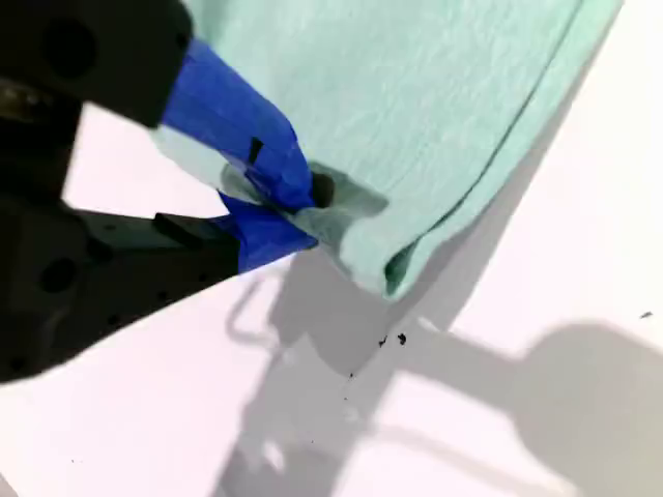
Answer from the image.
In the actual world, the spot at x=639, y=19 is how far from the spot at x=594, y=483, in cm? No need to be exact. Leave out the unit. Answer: 11
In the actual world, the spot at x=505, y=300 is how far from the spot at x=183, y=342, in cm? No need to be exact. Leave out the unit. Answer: 14
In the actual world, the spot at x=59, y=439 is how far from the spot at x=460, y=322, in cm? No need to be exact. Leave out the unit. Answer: 26
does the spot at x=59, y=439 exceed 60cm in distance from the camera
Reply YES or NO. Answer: NO.
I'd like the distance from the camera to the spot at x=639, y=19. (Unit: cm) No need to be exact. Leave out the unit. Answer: 9
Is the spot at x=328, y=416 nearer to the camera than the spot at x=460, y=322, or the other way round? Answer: spot at x=460, y=322
